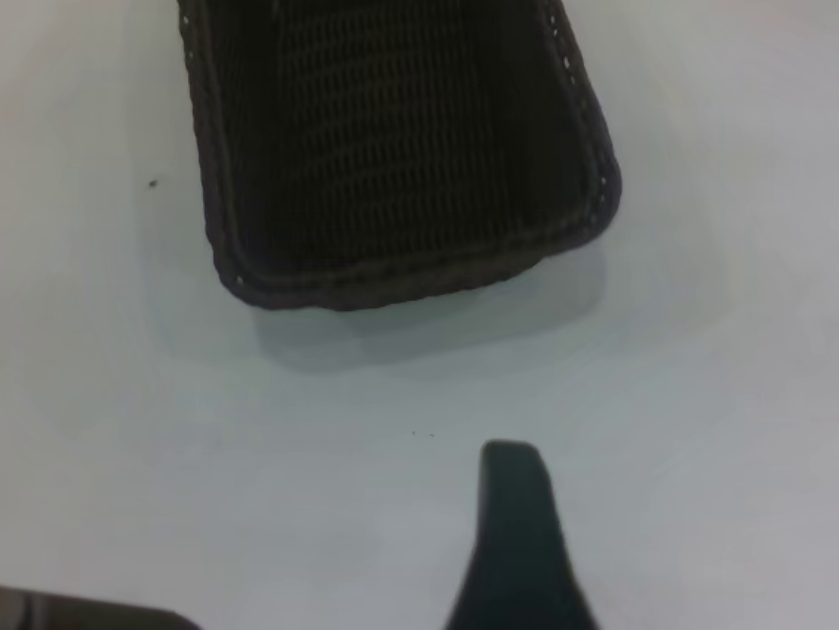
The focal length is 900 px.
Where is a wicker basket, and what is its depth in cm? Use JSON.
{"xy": [396, 126], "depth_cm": 55.6}
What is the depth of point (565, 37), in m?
0.452
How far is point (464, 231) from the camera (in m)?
0.522
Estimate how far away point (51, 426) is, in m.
0.498
